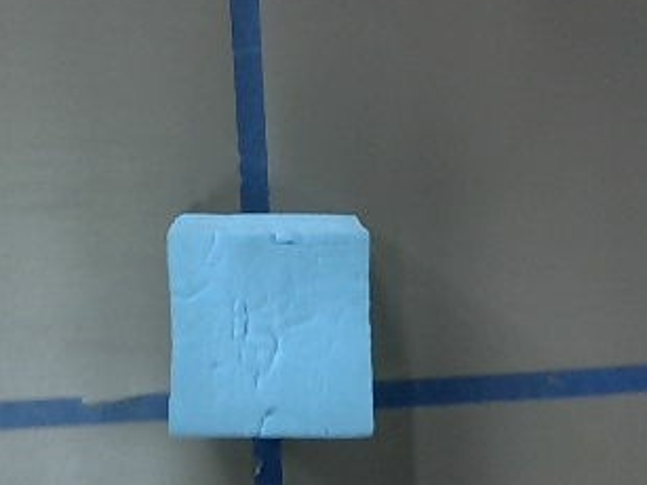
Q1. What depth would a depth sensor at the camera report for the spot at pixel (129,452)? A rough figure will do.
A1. 348 mm

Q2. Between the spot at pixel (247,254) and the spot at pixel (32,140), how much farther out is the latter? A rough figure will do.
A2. 50 mm

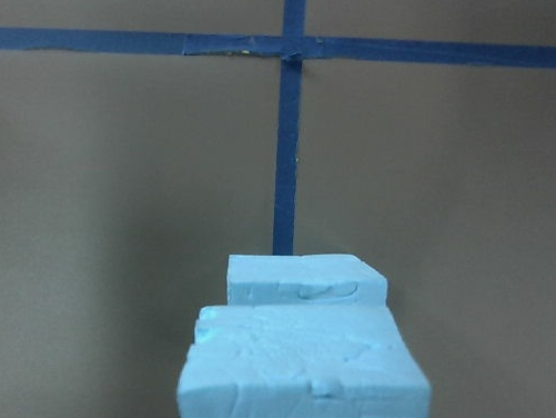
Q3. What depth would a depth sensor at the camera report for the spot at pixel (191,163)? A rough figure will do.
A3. 243 mm

